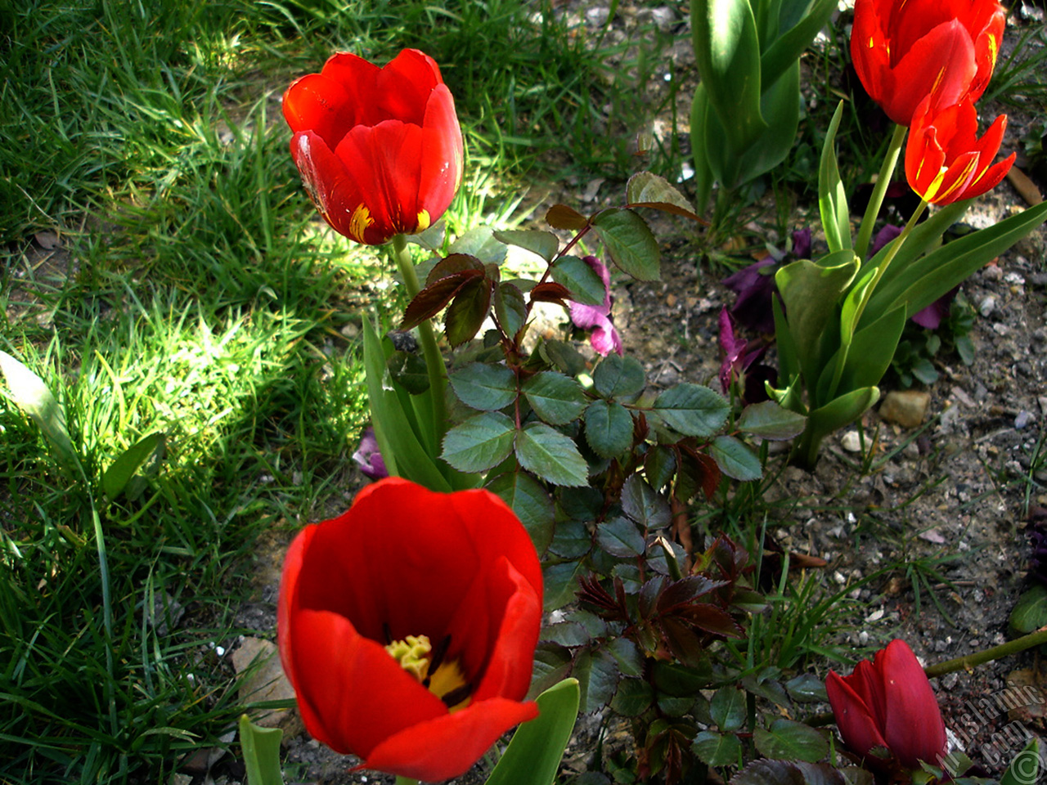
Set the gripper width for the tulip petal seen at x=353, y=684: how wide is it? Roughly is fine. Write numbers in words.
four centimetres
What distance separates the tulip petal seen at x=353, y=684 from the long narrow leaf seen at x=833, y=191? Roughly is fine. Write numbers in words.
thirty-six centimetres
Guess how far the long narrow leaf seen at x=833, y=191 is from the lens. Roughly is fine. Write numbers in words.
fifty-nine centimetres
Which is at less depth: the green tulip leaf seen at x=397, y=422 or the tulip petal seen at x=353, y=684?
the tulip petal
